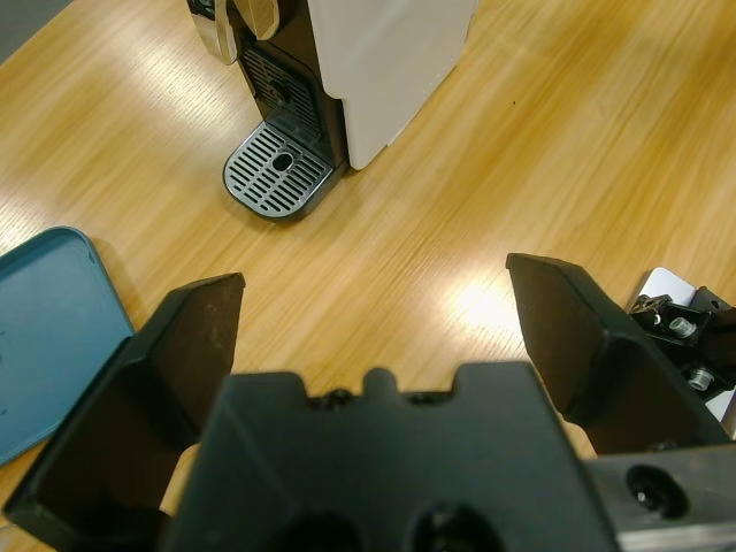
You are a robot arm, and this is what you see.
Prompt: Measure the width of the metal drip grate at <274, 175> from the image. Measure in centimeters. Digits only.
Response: 8.0

